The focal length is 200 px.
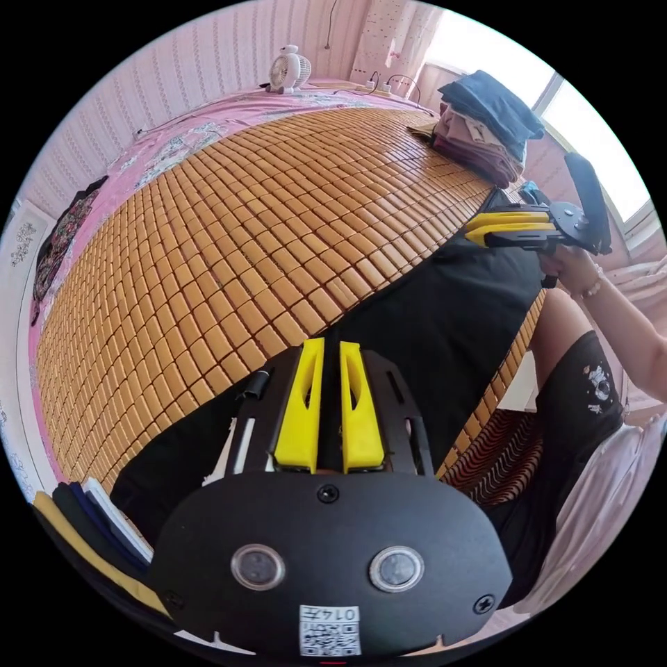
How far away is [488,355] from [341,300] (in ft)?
0.745

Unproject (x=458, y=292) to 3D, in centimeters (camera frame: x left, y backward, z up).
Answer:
(-17.6, -24.8, 6.9)

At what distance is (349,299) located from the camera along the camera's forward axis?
0.776ft

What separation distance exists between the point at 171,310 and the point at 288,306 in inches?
6.76

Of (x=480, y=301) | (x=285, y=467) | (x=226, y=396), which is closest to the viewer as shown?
(x=285, y=467)

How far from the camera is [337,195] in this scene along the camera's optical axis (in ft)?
0.932

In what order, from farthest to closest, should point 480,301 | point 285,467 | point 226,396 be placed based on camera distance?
point 480,301 → point 226,396 → point 285,467

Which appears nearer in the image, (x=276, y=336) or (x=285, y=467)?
(x=285, y=467)

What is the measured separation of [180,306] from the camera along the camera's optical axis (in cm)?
21.4

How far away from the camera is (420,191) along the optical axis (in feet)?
1.000

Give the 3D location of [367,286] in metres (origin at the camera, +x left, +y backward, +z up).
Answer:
(-0.040, -0.243, 0.069)

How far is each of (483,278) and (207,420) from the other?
442 millimetres

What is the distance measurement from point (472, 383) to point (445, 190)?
402 mm

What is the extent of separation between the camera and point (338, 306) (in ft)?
0.763

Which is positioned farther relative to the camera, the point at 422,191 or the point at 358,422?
the point at 422,191

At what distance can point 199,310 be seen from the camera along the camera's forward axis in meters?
0.216

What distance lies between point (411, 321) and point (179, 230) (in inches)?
15.74

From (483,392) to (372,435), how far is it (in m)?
0.258

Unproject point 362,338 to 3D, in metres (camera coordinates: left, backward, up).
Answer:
(-0.029, -0.222, 0.002)

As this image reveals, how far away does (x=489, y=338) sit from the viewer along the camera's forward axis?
0.241m

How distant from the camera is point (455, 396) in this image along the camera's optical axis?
21.8 centimetres

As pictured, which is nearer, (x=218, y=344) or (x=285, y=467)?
(x=285, y=467)

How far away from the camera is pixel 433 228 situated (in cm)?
28.2
